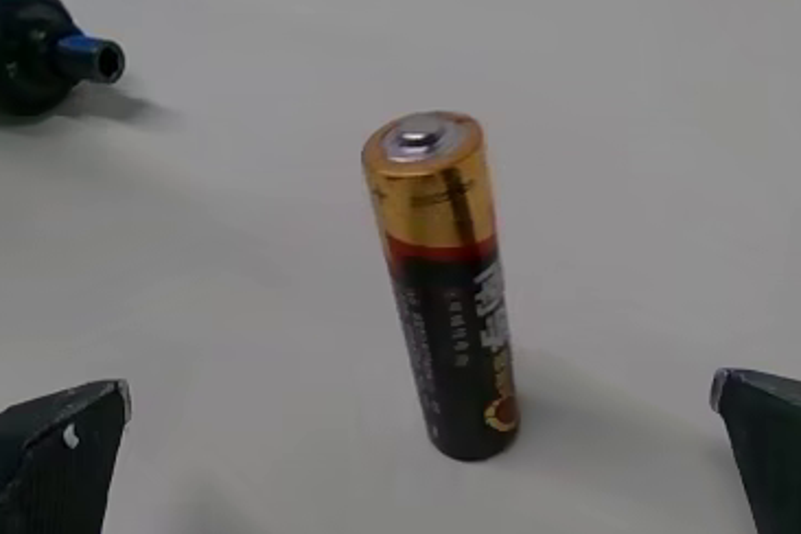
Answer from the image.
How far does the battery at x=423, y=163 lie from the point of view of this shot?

roughly 3.7 in

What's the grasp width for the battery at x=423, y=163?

roughly 0.5 in

